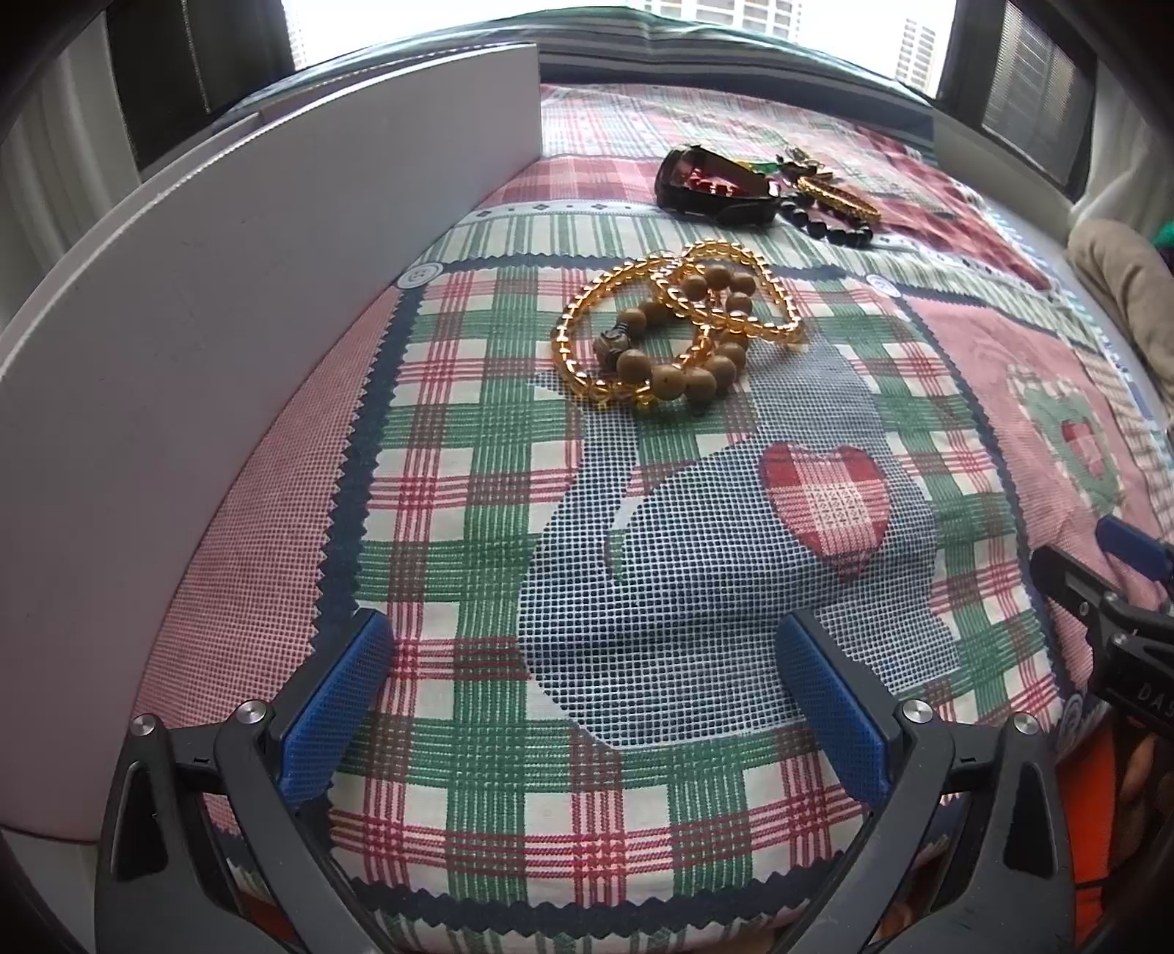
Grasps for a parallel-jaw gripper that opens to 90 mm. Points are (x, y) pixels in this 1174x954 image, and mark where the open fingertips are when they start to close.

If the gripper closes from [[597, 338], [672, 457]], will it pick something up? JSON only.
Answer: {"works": false, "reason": "blocked"}

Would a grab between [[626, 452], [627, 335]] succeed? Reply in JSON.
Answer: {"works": false, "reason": "blocked"}

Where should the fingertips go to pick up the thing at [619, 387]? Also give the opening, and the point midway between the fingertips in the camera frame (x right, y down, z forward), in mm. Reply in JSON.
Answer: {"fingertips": [[652, 443], [667, 343]], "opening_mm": 46, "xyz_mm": [25, -32, 143]}

